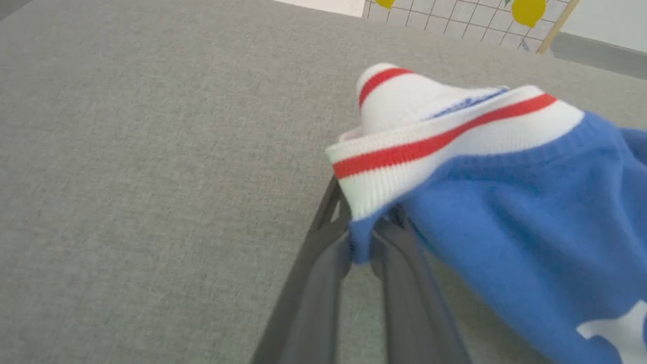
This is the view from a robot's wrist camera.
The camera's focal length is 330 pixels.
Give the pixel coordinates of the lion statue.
Lion statue not found

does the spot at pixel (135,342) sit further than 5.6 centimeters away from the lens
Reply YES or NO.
YES

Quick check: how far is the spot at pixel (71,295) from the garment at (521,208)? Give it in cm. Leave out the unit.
18

